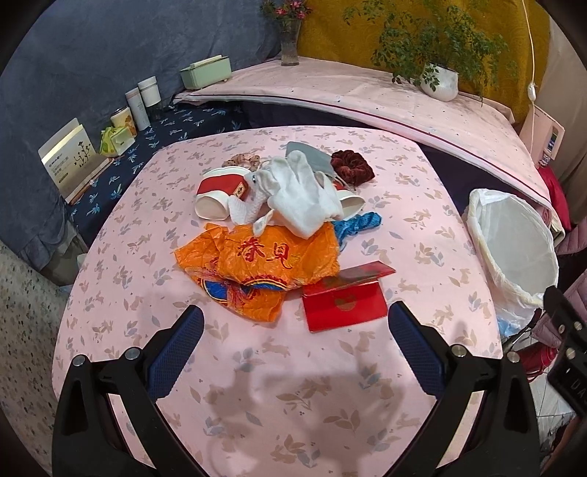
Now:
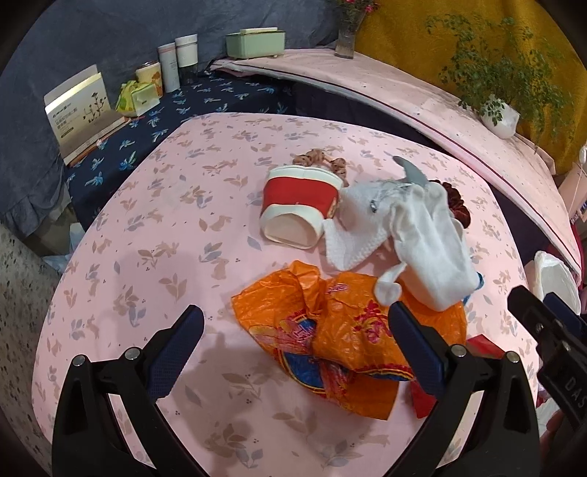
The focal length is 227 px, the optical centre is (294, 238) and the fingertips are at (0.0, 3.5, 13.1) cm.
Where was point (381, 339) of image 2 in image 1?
[255, 258]
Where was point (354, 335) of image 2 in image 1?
[237, 258]
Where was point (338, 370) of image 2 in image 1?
[240, 289]
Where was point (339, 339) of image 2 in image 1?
[228, 262]
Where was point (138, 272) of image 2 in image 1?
[127, 256]
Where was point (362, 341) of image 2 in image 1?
[242, 261]
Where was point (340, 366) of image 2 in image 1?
[240, 286]
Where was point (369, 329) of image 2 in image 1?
[247, 253]
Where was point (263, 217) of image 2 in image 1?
[194, 204]
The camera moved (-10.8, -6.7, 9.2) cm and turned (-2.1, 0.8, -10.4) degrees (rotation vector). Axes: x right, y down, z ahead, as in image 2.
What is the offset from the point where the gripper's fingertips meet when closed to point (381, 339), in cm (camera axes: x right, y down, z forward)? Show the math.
In image 1: (255, 258)
Lens distortion: too large to triangulate
Depth by eye ≈ 14.0 cm
Right of the camera ≈ 6.2 cm
Down from the camera ≈ 7.2 cm
From the fingertips = (right, down, depth) - fingertips = (6.2, 7.2, 14.0) - (0.0, 3.5, 13.1) = (6.2, 3.7, 0.9) cm
Between the fingers? no
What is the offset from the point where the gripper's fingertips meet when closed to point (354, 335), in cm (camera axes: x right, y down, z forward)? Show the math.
In image 1: (237, 258)
Lens distortion: too large to triangulate
Depth by eye ≈ 14.4 cm
Right of the camera ≈ 4.2 cm
Down from the camera ≈ 6.8 cm
From the fingertips = (right, down, depth) - fingertips = (4.2, 6.8, 14.4) - (0.0, 3.5, 13.1) = (4.2, 3.3, 1.3) cm
Between the fingers? no
